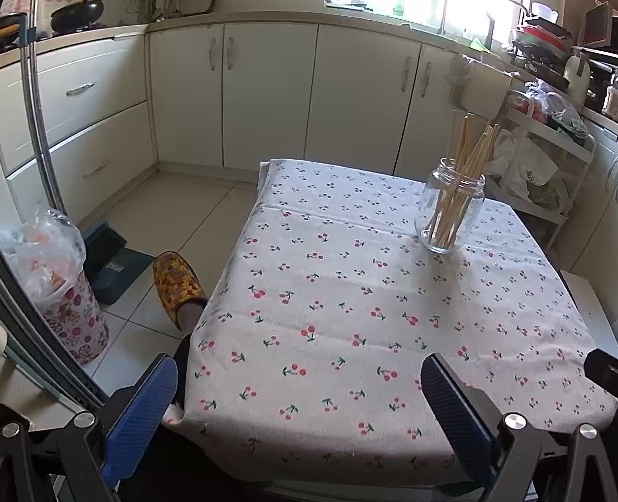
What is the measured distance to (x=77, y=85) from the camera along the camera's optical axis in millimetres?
710

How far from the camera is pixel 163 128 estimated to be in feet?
4.07

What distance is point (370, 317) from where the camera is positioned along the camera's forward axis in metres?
0.29

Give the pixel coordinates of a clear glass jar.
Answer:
(450, 212)

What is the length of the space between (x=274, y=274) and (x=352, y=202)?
0.21 metres

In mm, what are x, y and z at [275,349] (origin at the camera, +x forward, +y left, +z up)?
(249, 28, -84)

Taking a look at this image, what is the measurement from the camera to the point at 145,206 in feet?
3.83

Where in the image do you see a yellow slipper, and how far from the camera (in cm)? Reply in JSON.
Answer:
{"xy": [177, 286], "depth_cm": 67.7}

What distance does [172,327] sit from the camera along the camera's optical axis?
0.74 metres

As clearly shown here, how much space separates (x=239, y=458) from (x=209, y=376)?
0.07 meters

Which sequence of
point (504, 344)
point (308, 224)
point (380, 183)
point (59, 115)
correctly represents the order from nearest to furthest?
point (504, 344)
point (308, 224)
point (380, 183)
point (59, 115)

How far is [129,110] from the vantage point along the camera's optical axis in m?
1.04

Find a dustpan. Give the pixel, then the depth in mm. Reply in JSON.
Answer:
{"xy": [113, 266], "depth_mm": 790}

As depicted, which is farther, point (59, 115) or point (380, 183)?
point (59, 115)

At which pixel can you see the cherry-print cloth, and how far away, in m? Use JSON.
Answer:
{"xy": [325, 296], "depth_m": 0.310}

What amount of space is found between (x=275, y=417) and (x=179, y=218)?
3.505 ft

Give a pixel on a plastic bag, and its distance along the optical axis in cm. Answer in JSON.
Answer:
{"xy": [53, 286], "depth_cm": 45.7}

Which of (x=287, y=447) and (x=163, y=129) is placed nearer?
(x=287, y=447)

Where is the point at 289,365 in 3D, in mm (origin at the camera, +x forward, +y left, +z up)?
(238, 16, -94)

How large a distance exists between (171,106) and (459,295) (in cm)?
135.4

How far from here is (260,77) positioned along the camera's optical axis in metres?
1.04

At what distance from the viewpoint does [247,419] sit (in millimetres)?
193
